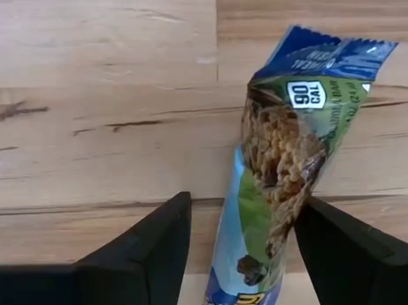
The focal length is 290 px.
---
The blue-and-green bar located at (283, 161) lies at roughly seventy-four millimetres from the camera.
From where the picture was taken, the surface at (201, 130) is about ninety-one millimetres away.
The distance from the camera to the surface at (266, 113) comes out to seventy-two millimetres.
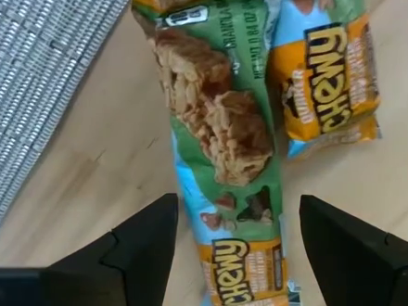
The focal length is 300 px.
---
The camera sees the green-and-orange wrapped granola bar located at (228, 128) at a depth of eighty millimetres.
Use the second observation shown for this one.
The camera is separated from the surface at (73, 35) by eighty-four millimetres.
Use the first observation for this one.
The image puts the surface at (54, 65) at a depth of eighty-four millimetres.
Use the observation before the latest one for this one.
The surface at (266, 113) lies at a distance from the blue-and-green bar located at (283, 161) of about thirteen millimetres.
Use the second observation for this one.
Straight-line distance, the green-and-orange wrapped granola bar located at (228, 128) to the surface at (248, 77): fifteen millimetres.
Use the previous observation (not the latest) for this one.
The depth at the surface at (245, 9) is seventy-three millimetres.
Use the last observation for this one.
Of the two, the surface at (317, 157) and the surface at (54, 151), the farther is the surface at (317, 157).
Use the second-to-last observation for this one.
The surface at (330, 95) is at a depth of sixty-six millimetres.
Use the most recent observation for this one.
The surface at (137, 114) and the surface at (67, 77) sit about twenty-two millimetres from each other.
